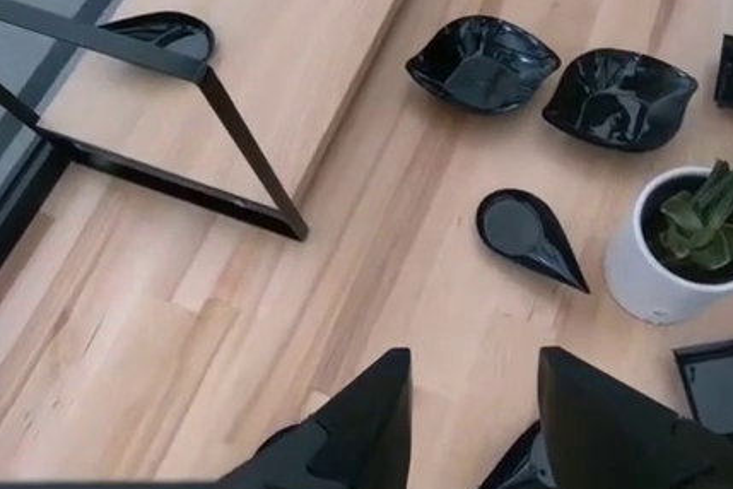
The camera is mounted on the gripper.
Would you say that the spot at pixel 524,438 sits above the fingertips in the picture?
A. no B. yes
A
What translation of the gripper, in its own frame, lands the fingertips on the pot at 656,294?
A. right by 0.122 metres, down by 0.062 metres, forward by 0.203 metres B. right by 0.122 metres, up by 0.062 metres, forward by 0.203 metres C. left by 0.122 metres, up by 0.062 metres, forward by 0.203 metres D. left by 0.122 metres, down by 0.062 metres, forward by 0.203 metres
A
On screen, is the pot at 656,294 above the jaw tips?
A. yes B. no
A
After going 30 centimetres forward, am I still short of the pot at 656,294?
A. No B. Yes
A
